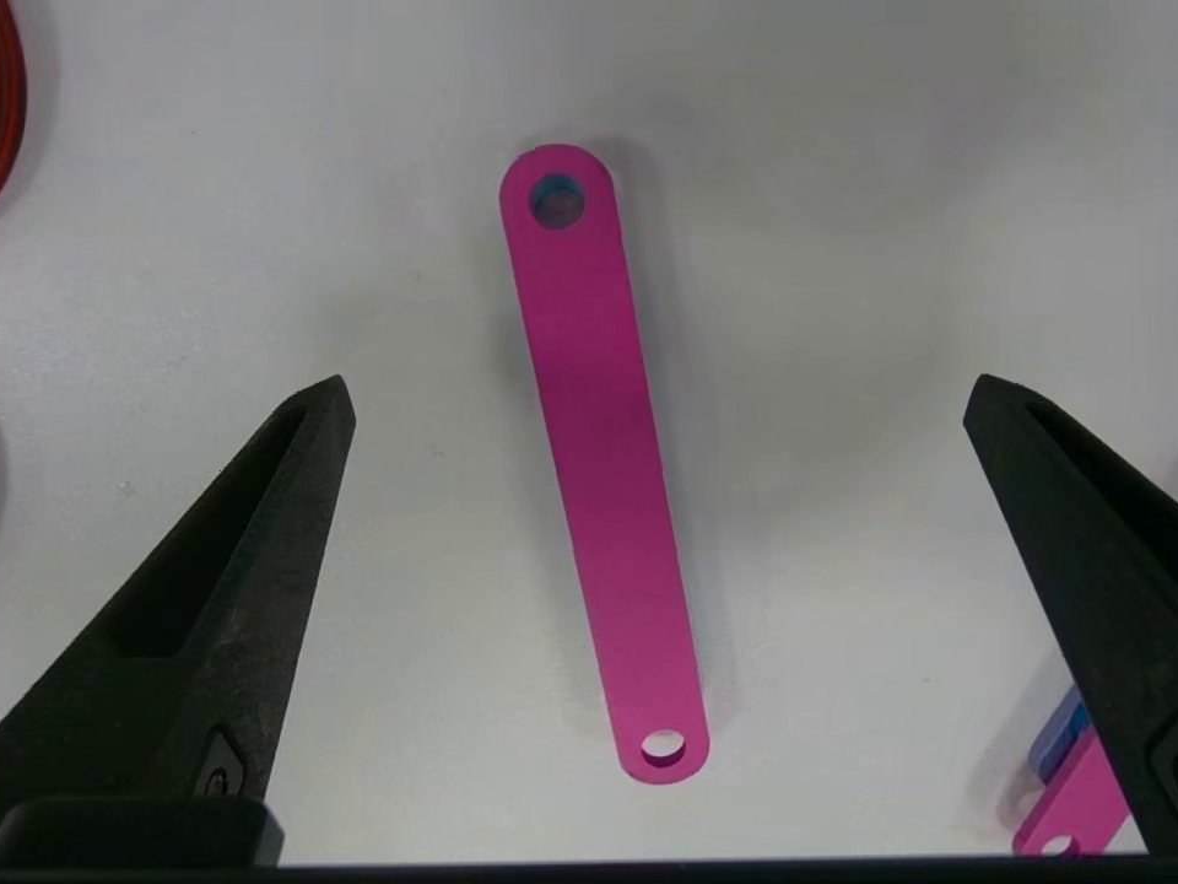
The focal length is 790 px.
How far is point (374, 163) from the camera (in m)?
0.143
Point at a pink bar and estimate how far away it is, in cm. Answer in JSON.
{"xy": [572, 278], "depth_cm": 13.9}
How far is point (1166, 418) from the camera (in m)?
0.166
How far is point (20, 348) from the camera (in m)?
0.148
